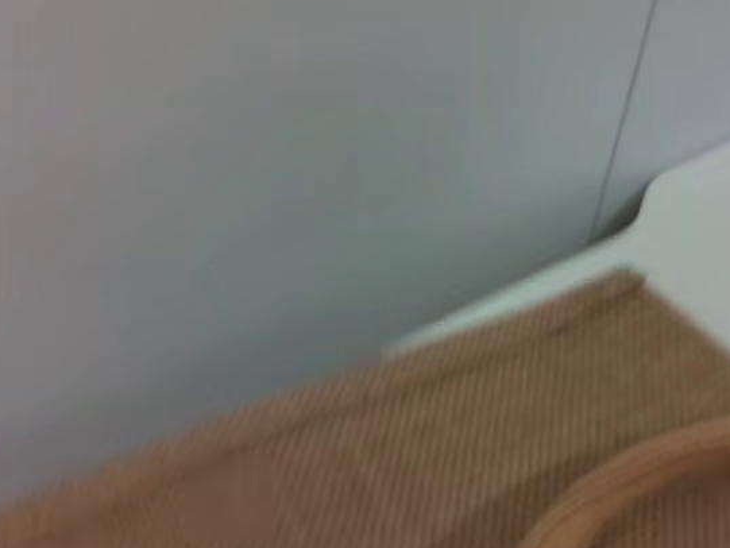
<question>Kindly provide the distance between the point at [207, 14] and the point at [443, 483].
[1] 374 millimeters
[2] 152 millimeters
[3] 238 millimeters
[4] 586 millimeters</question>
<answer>2</answer>
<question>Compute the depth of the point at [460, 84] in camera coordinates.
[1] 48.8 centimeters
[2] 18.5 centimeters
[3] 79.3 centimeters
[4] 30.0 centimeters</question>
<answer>4</answer>
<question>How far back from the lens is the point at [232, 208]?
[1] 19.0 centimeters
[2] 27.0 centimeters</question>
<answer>2</answer>
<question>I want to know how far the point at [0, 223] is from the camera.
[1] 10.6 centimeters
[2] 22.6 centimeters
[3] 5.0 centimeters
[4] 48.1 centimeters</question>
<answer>2</answer>
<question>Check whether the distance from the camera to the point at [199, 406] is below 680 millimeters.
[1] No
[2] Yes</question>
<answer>2</answer>
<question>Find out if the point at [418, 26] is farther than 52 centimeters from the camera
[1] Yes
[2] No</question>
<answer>2</answer>
